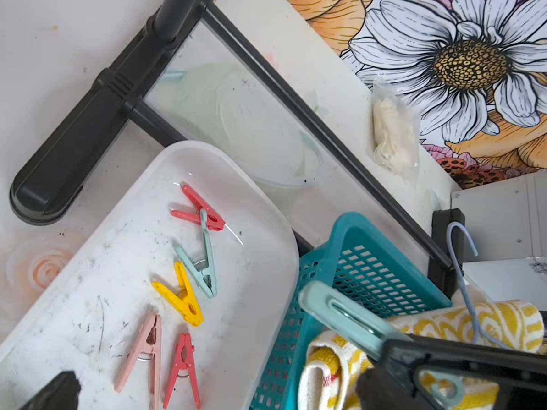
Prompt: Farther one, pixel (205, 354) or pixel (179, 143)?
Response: pixel (205, 354)

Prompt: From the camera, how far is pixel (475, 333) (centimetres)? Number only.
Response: 33.5

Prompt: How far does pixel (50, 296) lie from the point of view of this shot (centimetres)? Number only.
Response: 15.6

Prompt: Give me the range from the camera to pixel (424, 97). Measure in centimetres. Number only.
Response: 61.1

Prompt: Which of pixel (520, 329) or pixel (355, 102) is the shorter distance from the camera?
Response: pixel (520, 329)

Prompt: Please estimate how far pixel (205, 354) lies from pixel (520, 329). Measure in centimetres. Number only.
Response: 34.0

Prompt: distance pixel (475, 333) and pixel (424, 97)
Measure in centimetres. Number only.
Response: 41.2

